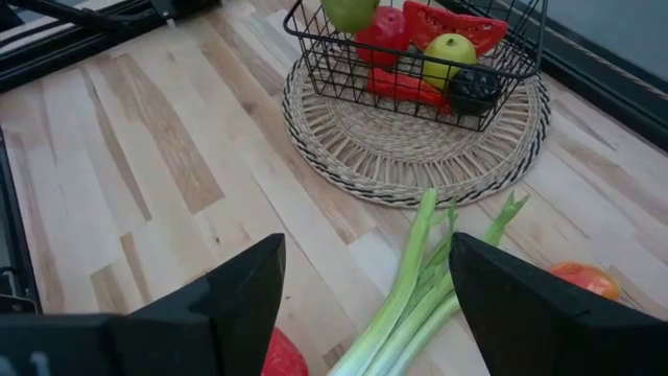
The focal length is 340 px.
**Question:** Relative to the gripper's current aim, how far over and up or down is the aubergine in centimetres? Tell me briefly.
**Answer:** Roughly 15.6 centimeters right and 2.5 centimeters up.

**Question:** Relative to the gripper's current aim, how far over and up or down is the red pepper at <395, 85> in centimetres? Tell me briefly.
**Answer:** Roughly 6.7 centimeters right and 2.3 centimeters up.

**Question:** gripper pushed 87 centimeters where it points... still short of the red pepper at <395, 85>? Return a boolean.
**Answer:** False

